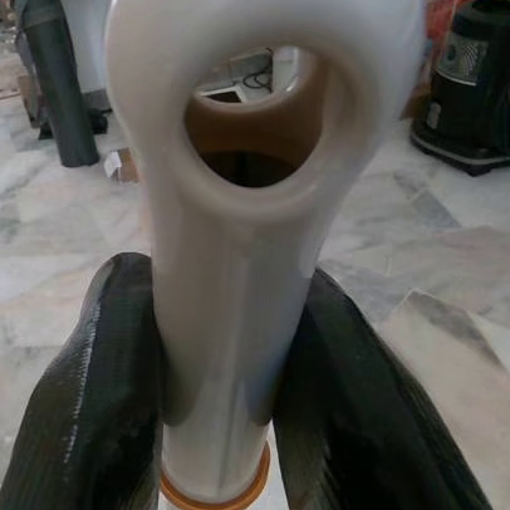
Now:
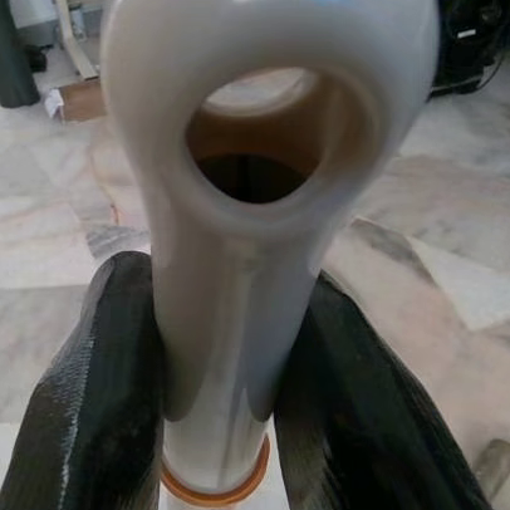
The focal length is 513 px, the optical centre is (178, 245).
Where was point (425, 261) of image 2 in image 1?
[490, 341]
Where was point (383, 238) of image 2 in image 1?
[443, 313]
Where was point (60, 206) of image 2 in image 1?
hidden
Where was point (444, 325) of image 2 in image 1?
out of view
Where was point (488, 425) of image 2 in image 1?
out of view
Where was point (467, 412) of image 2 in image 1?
out of view
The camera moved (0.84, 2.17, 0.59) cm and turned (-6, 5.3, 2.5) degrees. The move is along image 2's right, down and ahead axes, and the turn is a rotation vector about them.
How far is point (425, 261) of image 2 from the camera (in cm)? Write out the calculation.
In image 1: (490, 341)
Lens distortion: small
Without the rotation = (490, 341) rotated by (6, -5.3, -2.5) degrees = (427, 271)
Parallax in y = 271 - 261 = 10 px
Pixels from centre = 271 - 245 = 26 px
Depth = (focal length · move down - pixels from centre · move ahead) / parallax = (513 · 2.17 - 26 · 0.59) / 10 = (1113.21 - 15.34) / 10 = 1097.87 / 10 = 109.8 cm
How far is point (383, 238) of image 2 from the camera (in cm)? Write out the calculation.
In image 1: (443, 313)
Lens distortion: small
Without the rotation = (443, 313) rotated by (6, -5.3, -2.5) degrees = (385, 247)
Parallax in y = 247 - 238 = 9 px, too small to triangulate
Depth ≈ 113.2 cm
